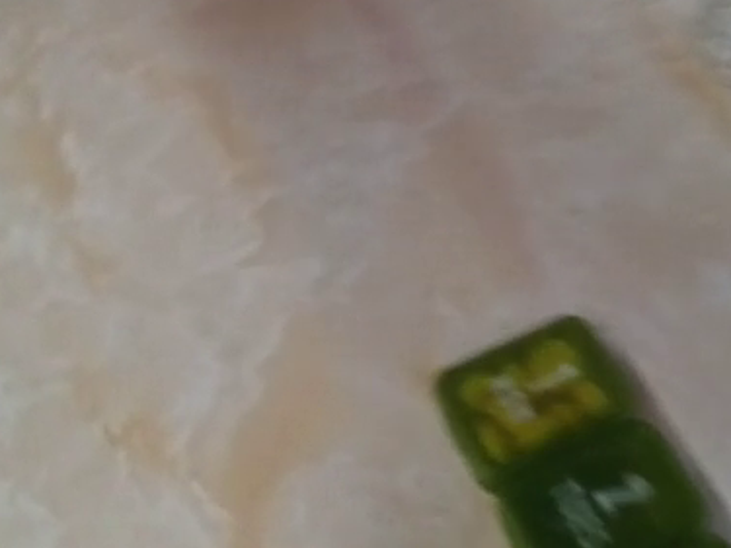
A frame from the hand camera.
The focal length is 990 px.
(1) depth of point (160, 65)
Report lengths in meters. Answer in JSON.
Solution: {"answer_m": 0.299}
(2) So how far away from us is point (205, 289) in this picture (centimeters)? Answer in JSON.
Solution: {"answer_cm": 25.8}
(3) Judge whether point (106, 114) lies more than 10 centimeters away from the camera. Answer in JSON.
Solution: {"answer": true}
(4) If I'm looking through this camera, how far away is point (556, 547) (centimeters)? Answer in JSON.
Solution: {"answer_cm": 20.0}
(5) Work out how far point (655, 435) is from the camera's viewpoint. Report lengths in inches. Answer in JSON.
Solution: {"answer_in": 8.3}
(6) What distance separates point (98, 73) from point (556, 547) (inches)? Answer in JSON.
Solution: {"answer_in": 7.7}
